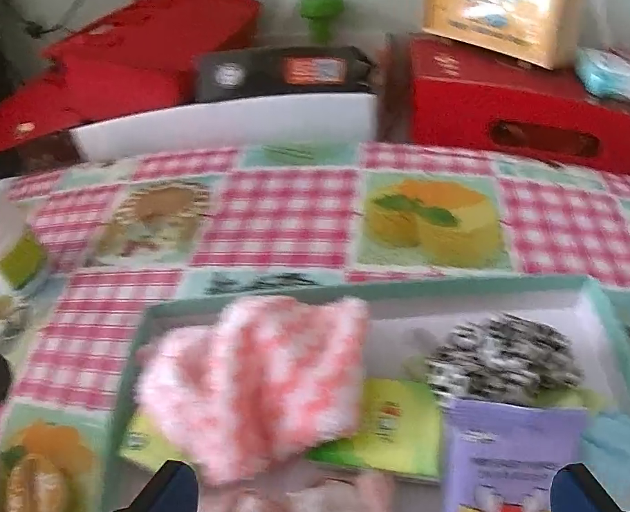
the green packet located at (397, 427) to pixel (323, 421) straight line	1.4 in
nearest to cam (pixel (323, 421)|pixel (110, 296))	pixel (323, 421)
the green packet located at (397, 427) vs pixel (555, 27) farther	pixel (555, 27)
